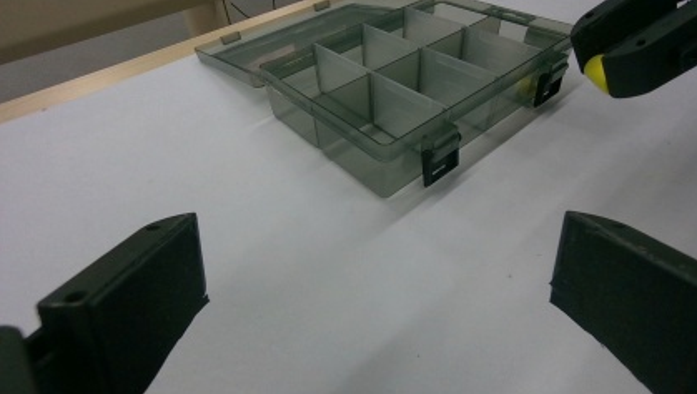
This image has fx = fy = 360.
Input: Please tell me the depth of pixel 163,83 as seen from the camera. Don't use digits.
Output: Thirty-three centimetres
Input: Is pixel 634,381 less than 30 centimetres away from where the picture was taken? Write 1 for yes and 0 for no.
Output: 1
Input: How far is pixel 250,286 from where the picture was taken? Don't use digits.
Output: Eighteen centimetres
Input: Distance, pixel 163,83 to pixel 74,291? Don't use digits.
Output: Thirty-two centimetres
Input: distance from pixel 45,95 to pixel 586,351? Don't use digits.
Output: Fifty centimetres
Input: How far away from the viewer does pixel 449,228 sit? Don't use digits.
Output: Twenty centimetres
